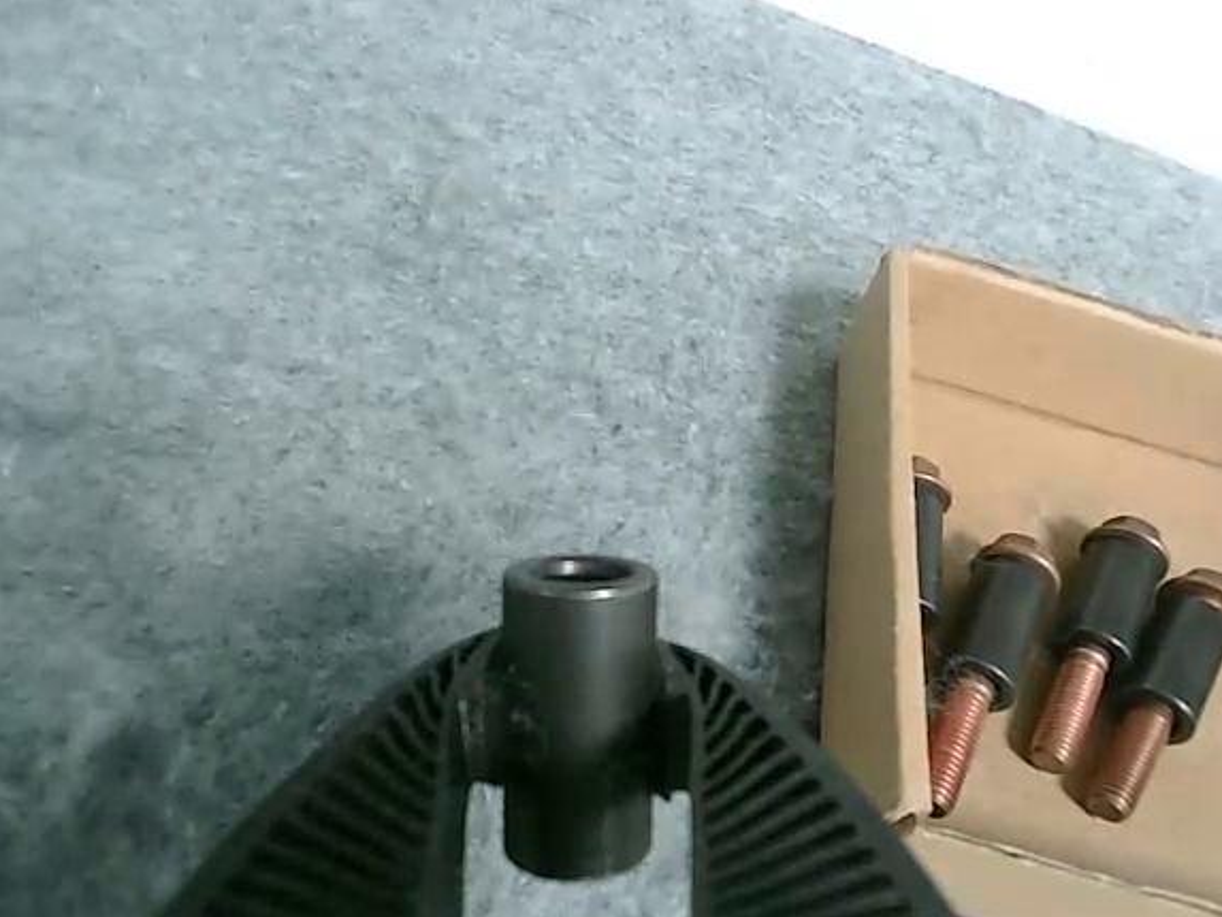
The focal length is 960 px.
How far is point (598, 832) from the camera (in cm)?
11.4
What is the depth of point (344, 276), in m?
0.25
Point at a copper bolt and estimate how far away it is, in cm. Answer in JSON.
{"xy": [1146, 730], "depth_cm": 21.0}
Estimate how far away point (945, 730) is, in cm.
20.0
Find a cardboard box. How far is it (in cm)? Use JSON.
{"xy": [1065, 410], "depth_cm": 27.8}
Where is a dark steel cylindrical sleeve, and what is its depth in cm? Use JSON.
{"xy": [576, 666], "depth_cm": 11.2}
